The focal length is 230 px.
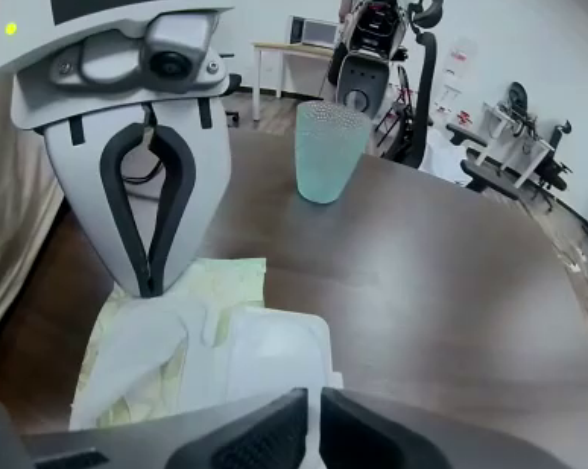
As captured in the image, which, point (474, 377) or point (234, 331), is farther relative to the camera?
point (474, 377)

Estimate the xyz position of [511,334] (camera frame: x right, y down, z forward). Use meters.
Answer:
(0.247, 0.103, 0.177)

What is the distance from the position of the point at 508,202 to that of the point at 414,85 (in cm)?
176.1

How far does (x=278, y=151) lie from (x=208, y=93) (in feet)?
0.864

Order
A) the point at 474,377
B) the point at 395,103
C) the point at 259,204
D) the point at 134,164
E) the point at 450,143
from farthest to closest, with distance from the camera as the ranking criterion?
the point at 395,103
the point at 450,143
the point at 134,164
the point at 259,204
the point at 474,377

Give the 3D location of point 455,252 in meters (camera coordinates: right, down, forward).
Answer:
(0.206, 0.017, 0.254)

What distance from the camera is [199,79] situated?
102 mm

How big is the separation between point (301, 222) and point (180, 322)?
6.88 inches

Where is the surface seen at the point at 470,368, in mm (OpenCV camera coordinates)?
(164, 119, 153)

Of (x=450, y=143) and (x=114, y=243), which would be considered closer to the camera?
(x=114, y=243)

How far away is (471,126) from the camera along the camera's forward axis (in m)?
2.422

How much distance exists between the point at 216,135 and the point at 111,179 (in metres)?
0.059

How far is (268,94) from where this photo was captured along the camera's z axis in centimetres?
303.1

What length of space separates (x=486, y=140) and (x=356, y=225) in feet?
11.594

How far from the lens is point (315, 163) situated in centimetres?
24.8

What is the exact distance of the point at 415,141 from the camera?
78.0cm

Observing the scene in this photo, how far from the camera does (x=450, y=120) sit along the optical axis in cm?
223.9

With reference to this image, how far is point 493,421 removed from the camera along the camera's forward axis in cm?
11.7

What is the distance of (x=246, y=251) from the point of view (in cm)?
22.4

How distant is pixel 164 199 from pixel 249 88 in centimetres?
351.6

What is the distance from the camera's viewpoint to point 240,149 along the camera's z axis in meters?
0.363

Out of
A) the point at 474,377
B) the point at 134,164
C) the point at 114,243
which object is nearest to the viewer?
the point at 114,243
